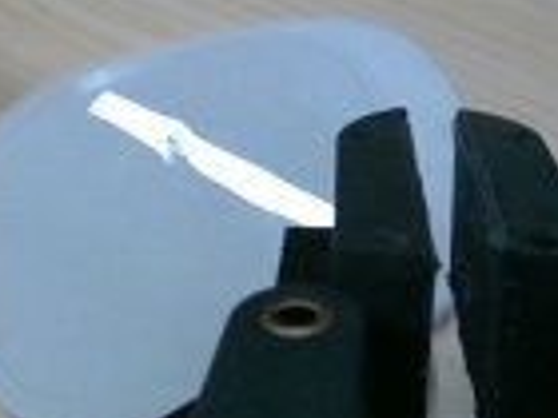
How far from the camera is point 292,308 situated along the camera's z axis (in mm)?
74

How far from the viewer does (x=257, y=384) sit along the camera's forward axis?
6.5 cm

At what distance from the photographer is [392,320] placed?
79 millimetres

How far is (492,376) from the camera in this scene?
0.08 metres

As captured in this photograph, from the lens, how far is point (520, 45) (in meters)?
0.31

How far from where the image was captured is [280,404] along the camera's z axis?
63mm

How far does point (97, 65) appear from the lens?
0.33 meters

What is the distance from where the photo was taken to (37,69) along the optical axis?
335 mm

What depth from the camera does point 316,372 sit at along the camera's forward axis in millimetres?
66
